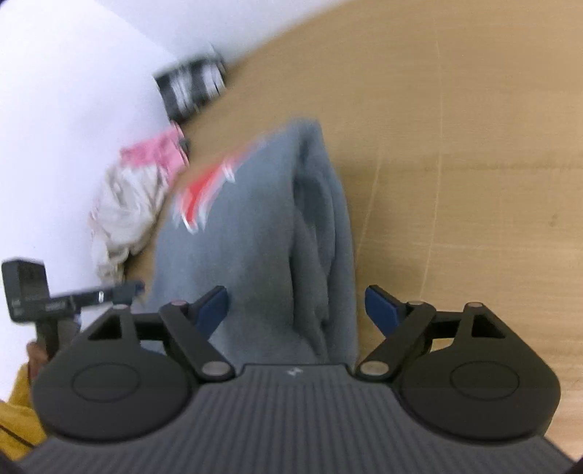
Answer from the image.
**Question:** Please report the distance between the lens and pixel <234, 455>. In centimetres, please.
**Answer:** Seen from the camera, pixel <234, 455> lies at a depth of 3.7 cm.

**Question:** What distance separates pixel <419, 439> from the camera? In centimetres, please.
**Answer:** In camera coordinates, pixel <419, 439> has a depth of 3.8 cm.

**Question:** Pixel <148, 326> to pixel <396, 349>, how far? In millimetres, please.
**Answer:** The real-world distance between pixel <148, 326> and pixel <396, 349> is approximately 83 mm.

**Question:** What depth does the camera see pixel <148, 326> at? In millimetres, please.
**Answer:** The camera is separated from pixel <148, 326> by 84 mm.

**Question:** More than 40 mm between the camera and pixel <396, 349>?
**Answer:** yep

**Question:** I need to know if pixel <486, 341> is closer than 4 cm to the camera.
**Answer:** nope

